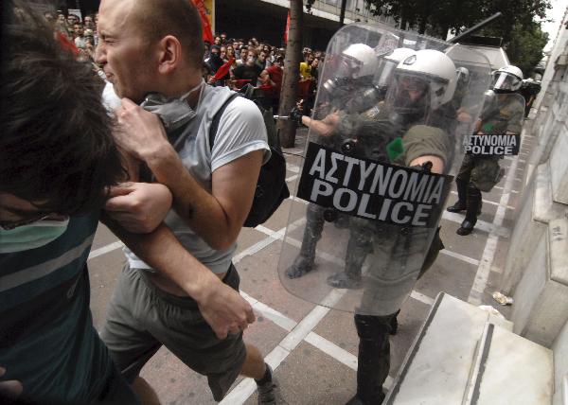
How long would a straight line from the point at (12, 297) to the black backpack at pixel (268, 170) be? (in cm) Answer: 77.4 centimeters
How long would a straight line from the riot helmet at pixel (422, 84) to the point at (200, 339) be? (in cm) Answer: 103.0 centimeters
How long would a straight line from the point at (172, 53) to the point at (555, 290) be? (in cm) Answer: 158.2 centimeters
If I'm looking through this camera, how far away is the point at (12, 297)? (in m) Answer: 0.867 meters
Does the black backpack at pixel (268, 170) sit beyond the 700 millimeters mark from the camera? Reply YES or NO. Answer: YES
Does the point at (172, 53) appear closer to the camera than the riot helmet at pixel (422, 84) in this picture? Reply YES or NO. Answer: YES
